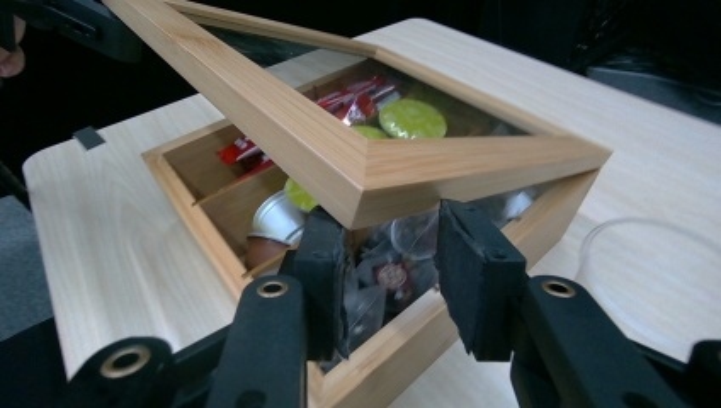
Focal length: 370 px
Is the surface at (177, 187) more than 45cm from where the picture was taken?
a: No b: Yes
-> a: No
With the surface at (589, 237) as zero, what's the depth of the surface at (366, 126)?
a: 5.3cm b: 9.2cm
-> b: 9.2cm
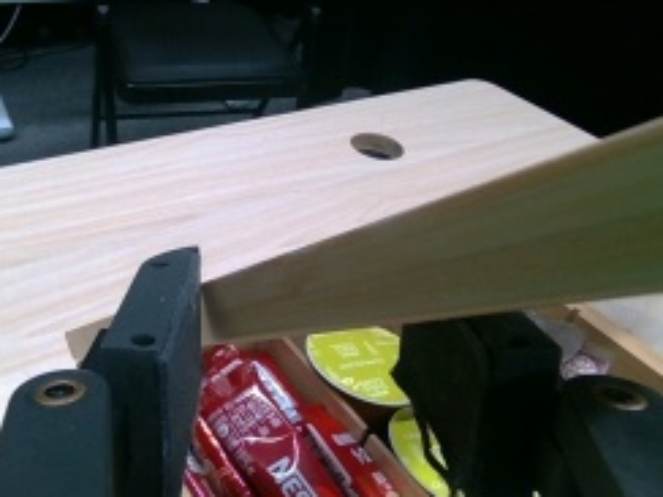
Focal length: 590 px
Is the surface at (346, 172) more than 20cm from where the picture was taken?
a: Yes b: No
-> a: Yes
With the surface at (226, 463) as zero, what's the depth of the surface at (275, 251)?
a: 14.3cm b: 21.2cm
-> b: 21.2cm
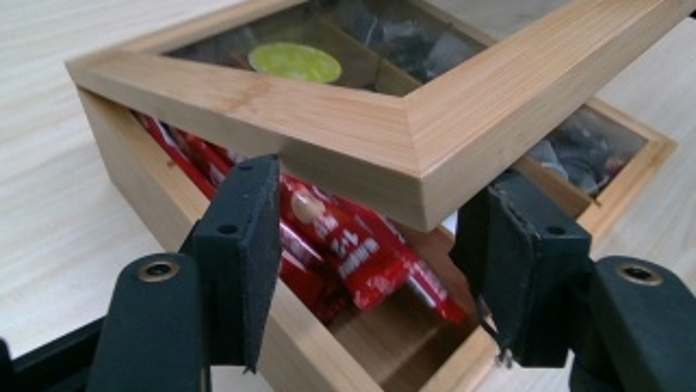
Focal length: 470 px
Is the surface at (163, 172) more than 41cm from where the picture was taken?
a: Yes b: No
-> b: No
